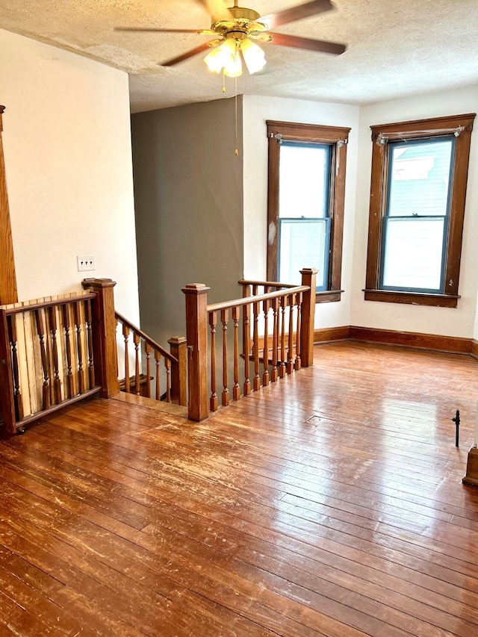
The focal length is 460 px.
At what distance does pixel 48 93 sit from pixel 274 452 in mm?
3071

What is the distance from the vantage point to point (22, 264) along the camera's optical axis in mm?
3389

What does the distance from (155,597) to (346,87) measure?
4.75 metres

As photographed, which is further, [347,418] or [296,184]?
[296,184]

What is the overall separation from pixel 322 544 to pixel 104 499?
1.09 metres

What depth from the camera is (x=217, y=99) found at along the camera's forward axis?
5094mm

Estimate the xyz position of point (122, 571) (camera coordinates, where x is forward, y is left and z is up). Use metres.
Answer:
(1.85, 0.47, -1.02)

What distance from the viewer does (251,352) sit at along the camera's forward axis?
5414 mm

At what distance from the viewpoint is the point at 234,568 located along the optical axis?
6.12ft

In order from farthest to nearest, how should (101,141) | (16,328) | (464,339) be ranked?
1. (464,339)
2. (101,141)
3. (16,328)

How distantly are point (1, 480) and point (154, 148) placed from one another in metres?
4.37

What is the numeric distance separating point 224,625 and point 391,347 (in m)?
4.46

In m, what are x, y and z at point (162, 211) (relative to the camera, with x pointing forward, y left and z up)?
(5.77, 0.96, 1.34)

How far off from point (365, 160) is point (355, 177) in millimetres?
220

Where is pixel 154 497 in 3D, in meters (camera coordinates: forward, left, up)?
(2.35, 0.43, -0.91)

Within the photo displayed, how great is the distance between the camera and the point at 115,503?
90.6 inches

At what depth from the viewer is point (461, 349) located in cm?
520

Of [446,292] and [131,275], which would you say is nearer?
[131,275]

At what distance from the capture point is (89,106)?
3.80m

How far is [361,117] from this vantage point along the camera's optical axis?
18.0 feet

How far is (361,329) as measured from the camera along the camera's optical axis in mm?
5875

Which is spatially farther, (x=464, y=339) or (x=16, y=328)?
(x=464, y=339)

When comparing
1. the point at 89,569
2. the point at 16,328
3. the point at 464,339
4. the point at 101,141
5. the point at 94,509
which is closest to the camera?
the point at 89,569
